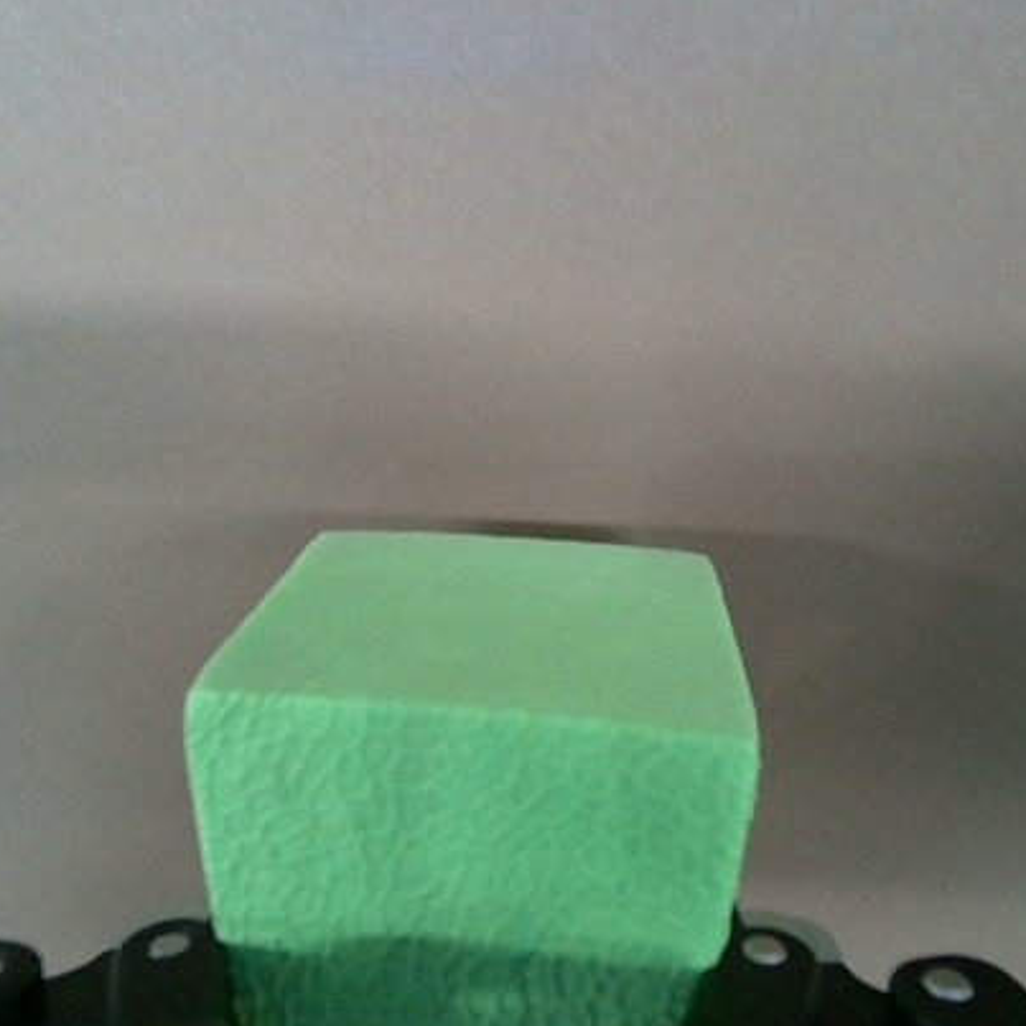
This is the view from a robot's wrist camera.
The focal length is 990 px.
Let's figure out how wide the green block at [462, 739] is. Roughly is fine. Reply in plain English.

The green block at [462, 739]: about 6 centimetres.

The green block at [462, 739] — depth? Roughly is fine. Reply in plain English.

Maybe 10 centimetres.

